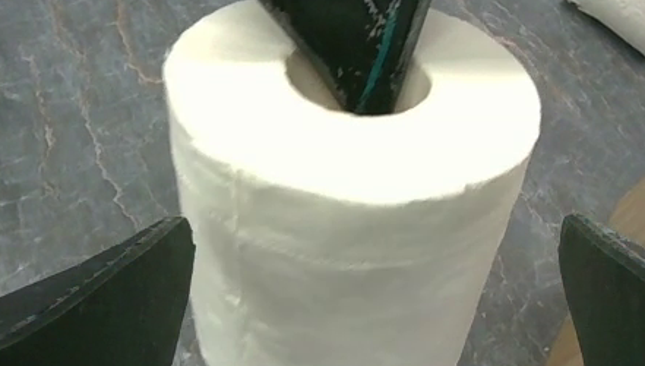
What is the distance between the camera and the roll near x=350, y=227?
14.0 cm.
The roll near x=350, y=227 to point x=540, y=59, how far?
45.1 cm.
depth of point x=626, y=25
53.2 cm.
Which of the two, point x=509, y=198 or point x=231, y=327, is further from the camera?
Point x=231, y=327.
